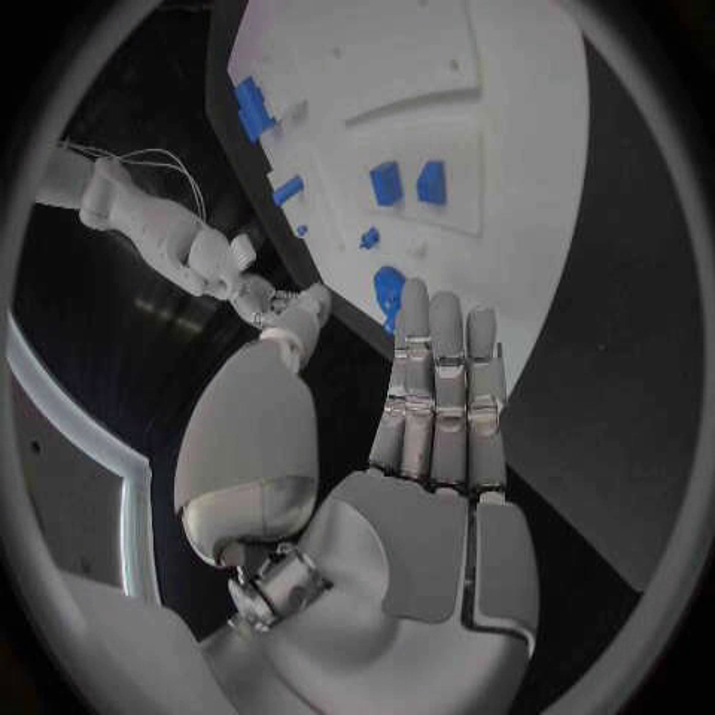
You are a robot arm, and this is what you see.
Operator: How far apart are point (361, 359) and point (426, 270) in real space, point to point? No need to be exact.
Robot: Approximately 61 cm.
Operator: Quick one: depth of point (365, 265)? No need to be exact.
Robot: Approximately 24 cm.
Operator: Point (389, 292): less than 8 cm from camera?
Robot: Nope.
